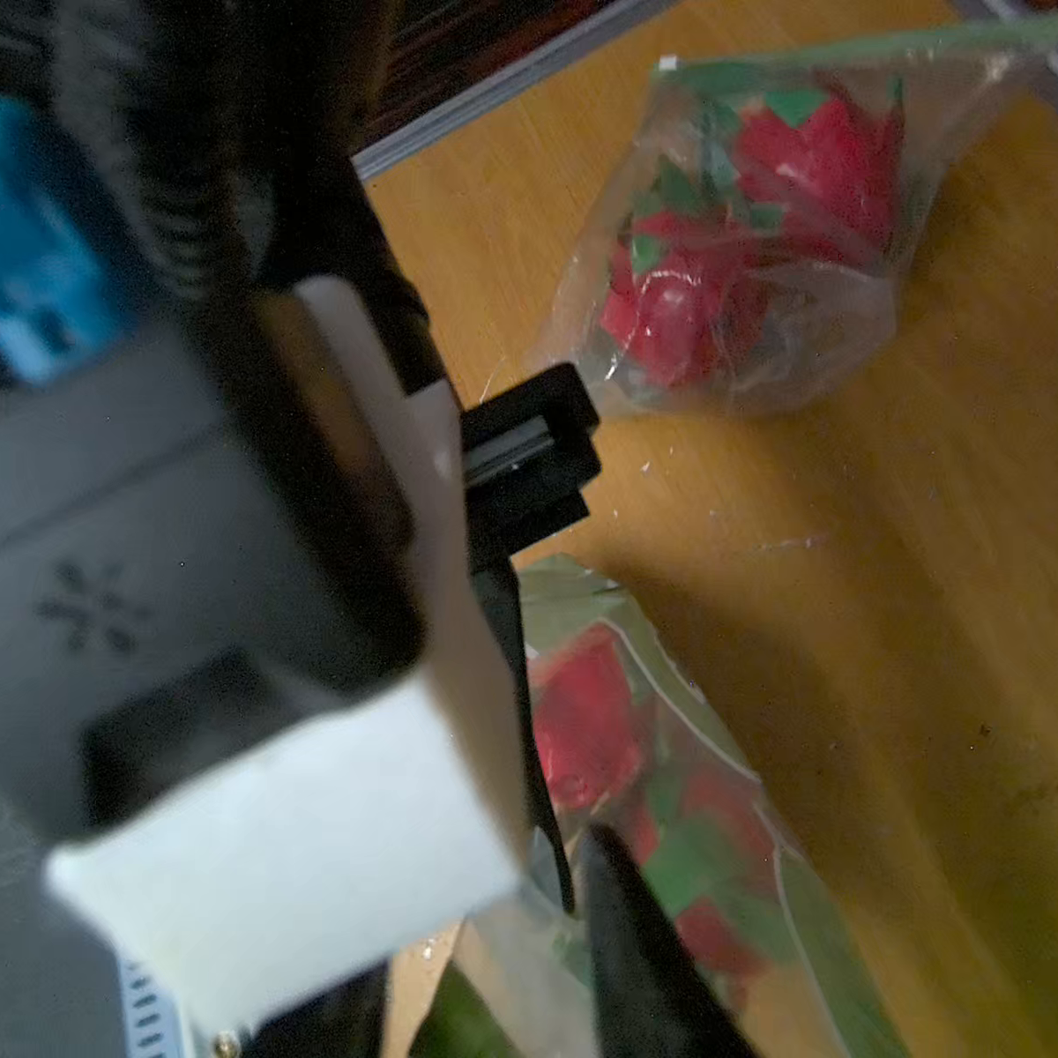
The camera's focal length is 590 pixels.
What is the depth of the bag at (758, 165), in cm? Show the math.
Real size ≈ 18.7 cm
Edges: (649, 102), (912, 254)
Size in pixels = √((912 - 649)² + (254 - 102)²) = 304 px
Depth = focal length × real size / size in pixels = 590 × 18.7 / 304 = 36.3 cm
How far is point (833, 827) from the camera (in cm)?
33.8
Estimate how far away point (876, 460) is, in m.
0.383
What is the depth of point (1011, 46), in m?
0.347
